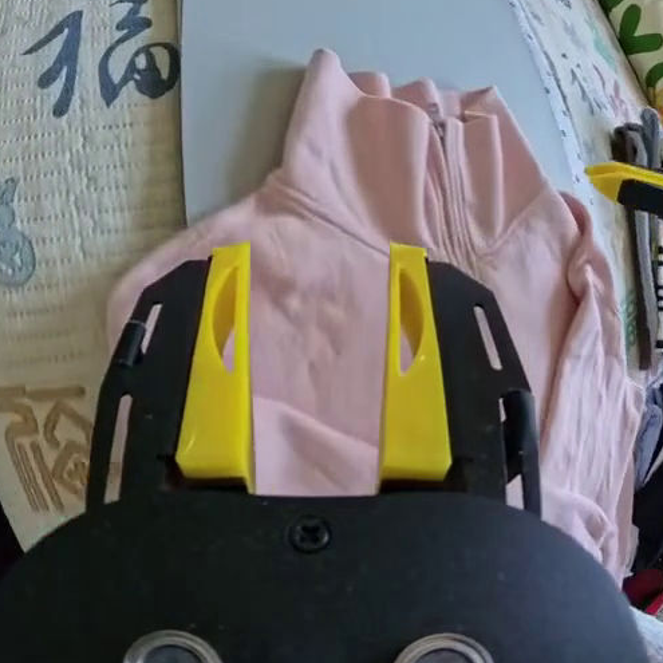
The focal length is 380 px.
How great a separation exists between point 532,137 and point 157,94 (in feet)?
1.198

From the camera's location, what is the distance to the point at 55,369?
174 millimetres

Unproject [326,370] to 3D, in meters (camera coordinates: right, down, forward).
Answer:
(-0.003, 0.022, 0.217)

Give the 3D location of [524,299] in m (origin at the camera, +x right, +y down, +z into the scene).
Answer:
(0.163, -0.021, 0.295)

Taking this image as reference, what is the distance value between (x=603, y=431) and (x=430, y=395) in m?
0.430

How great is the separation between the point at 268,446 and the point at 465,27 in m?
0.431

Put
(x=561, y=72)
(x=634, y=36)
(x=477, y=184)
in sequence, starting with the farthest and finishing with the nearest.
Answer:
(x=634, y=36) > (x=561, y=72) > (x=477, y=184)

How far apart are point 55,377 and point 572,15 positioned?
0.927 metres

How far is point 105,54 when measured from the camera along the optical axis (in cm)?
16.5

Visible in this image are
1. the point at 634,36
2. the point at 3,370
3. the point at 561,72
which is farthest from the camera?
the point at 634,36

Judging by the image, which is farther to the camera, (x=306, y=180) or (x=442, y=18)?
(x=442, y=18)

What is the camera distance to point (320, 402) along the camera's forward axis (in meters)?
0.216

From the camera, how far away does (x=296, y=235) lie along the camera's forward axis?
0.200 meters

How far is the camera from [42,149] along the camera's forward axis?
0.522 feet

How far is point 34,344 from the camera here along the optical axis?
0.169m

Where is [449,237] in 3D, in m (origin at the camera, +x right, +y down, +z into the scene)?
(0.084, -0.064, 0.253)

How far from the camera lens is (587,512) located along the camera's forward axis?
33.9 cm

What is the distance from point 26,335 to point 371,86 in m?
0.264

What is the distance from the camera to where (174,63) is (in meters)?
0.183

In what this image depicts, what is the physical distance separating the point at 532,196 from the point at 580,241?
9.0cm

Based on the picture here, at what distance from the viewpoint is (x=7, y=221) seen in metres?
0.157

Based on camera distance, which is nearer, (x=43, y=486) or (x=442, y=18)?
(x=43, y=486)

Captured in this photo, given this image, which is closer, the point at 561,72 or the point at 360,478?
the point at 360,478
